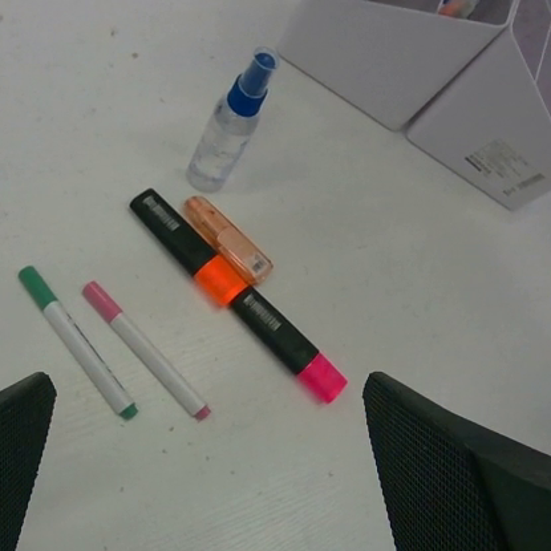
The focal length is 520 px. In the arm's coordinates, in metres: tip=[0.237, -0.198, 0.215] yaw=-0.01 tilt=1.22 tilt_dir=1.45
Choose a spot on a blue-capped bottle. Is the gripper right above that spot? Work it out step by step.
Blue-capped bottle: at (233, 122)
Where the gripper would land: (119, 470)
Gap right in the picture ≈ 0.049 m
Gap up in the picture ≈ 0.216 m
Picture right, in the arm's axes = (cos(yaw), sin(yaw)) = (cos(-0.01), sin(-0.01)) = (1.000, -0.010)
Picture up, in the arm's axes = (-sin(yaw), cos(yaw)) = (0.010, 1.000)
Move = gap right * picture right + gap up * picture up = 0.049 * (1.000, -0.010) + 0.216 * (0.010, 1.000) = (0.051, 0.216) m
Target = tip + move = (0.237, -0.198) + (0.051, 0.216) = (0.288, 0.018) m
Distance to move = sqrt(0.051^2 + 0.216^2) = 0.222 m
Lined up (within 0.02 m)? 0.222 >= 0.02, so no
